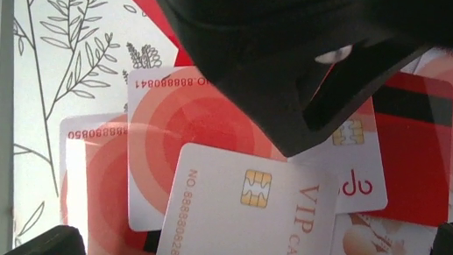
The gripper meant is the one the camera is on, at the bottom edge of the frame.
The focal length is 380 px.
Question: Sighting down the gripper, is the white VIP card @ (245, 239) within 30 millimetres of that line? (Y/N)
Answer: Y

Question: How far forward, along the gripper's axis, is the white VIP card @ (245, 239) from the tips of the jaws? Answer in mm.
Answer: The white VIP card @ (245, 239) is 19 millimetres ahead.

